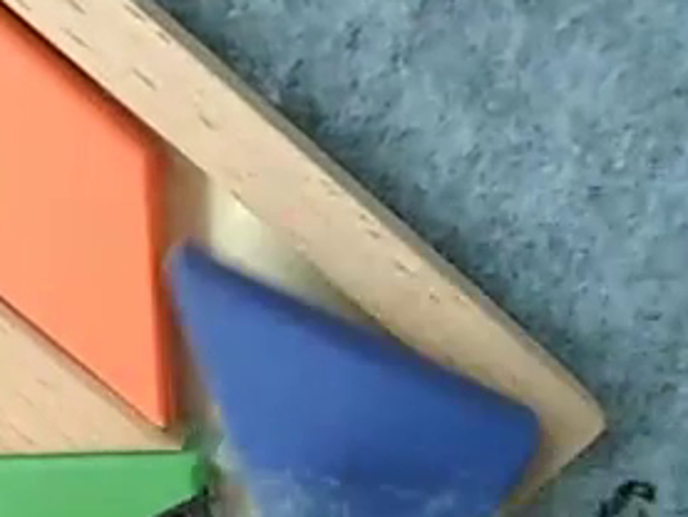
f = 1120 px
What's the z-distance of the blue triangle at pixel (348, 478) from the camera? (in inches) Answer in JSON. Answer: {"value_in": 5.2}
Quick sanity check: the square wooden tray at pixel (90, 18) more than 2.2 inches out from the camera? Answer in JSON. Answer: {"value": true}
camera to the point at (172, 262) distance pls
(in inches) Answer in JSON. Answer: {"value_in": 5.1}
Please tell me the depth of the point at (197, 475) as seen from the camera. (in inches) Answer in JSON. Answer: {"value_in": 5.5}
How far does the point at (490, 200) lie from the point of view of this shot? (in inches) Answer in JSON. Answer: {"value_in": 5.4}
